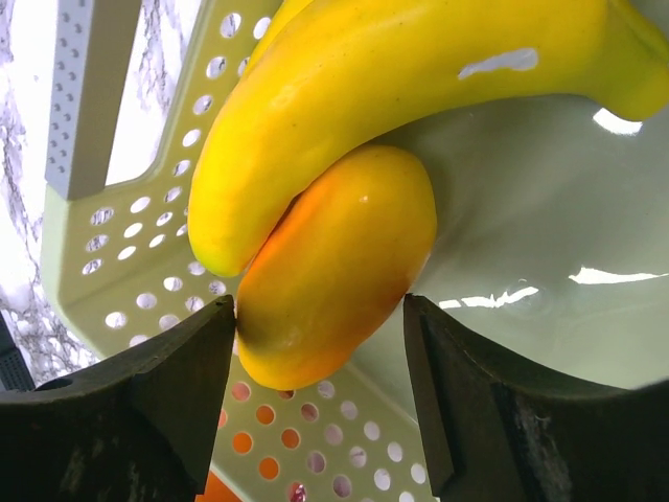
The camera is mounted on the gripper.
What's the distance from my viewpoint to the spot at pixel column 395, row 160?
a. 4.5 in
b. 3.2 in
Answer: a
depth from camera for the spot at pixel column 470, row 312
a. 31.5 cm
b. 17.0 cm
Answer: b
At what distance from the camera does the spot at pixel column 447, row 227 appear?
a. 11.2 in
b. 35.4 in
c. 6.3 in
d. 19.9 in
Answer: c
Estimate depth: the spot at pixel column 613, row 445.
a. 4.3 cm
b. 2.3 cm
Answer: a
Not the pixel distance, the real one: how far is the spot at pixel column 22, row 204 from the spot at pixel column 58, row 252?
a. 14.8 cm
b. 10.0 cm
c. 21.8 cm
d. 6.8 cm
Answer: c
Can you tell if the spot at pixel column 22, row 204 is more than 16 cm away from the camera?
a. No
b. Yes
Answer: b
